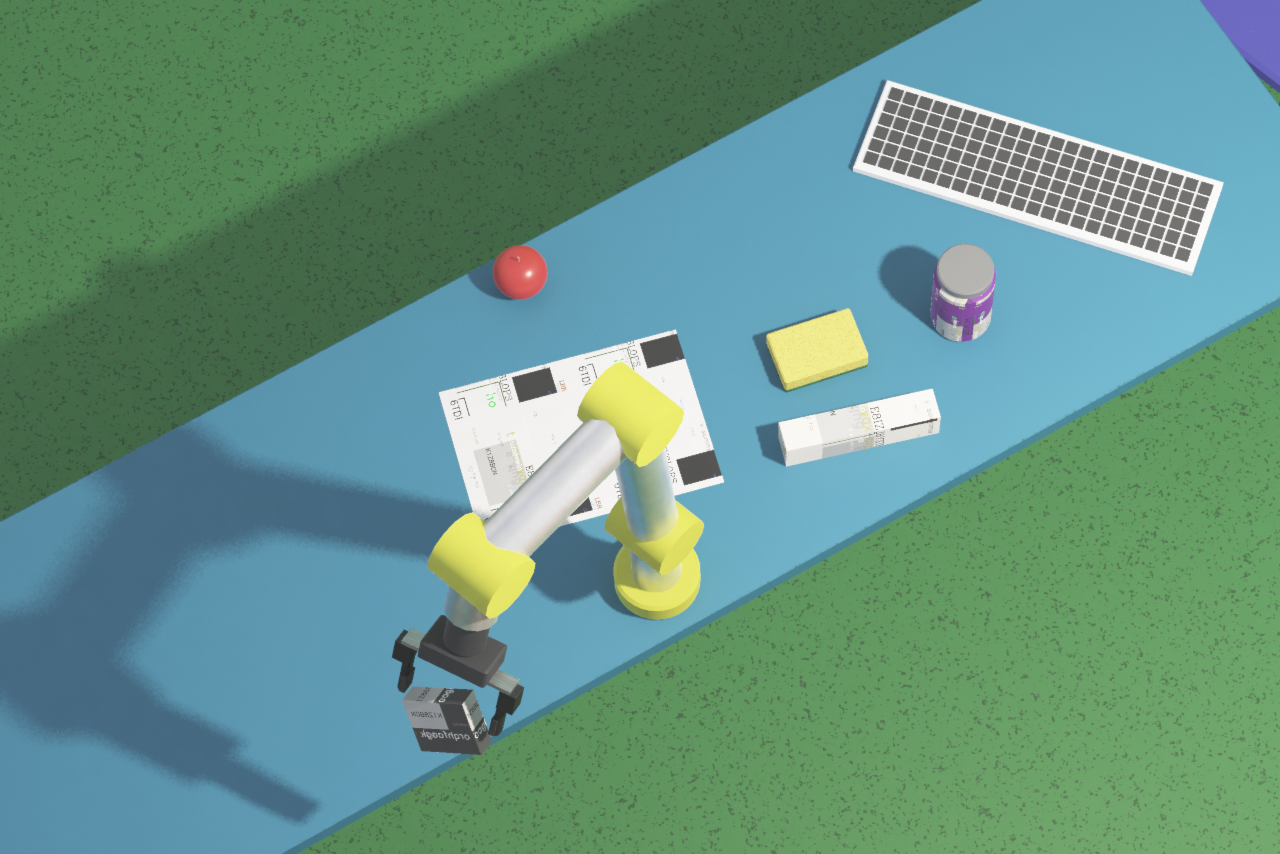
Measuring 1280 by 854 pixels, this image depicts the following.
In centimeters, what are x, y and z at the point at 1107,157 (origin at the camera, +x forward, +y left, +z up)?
(494.9, -57.4, 33.1)

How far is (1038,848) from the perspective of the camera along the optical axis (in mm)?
5325

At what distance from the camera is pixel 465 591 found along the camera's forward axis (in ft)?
13.92

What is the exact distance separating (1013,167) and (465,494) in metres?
0.79

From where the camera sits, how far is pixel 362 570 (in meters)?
4.77

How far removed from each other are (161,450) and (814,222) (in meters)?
0.84

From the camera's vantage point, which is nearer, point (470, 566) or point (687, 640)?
point (470, 566)

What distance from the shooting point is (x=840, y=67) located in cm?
581.8

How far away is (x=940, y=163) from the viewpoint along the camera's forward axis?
4952mm

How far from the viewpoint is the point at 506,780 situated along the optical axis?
5.38m

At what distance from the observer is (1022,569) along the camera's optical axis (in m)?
5.49

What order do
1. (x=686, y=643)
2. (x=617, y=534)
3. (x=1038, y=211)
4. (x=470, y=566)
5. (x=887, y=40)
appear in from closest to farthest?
(x=470, y=566)
(x=617, y=534)
(x=1038, y=211)
(x=686, y=643)
(x=887, y=40)

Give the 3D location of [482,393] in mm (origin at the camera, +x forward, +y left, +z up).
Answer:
(4858, 190, 40)

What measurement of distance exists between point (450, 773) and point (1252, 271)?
1.29 metres

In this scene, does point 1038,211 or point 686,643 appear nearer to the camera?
point 1038,211

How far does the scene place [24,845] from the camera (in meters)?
4.64

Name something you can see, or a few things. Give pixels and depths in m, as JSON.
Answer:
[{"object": "keyboard", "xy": [1039, 177], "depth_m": 4.940}, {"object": "box", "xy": [859, 427], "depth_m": 4.776}]

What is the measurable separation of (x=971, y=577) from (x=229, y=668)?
3.964 ft
